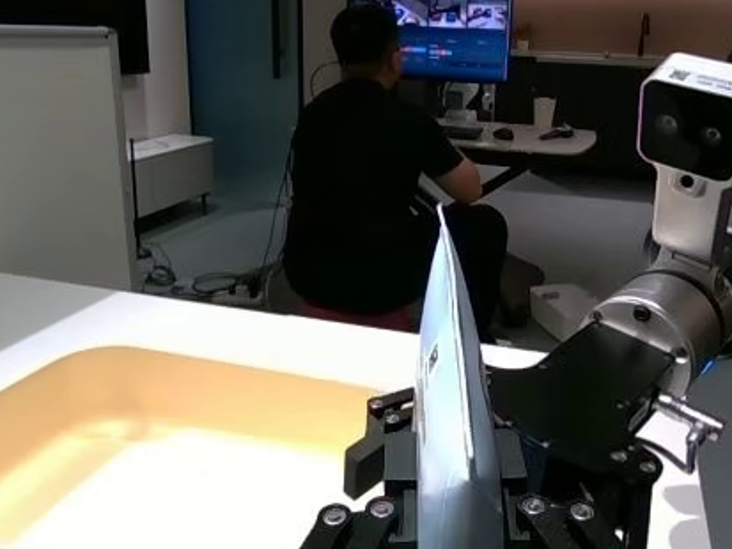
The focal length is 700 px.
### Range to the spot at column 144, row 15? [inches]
It's 135.1 inches away.

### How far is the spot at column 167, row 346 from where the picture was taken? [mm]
I'd estimate 859 millimetres.

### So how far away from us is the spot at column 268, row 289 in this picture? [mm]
The depth is 2553 millimetres.

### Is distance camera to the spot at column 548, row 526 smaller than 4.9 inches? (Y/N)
N.

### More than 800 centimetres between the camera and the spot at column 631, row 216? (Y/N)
N.

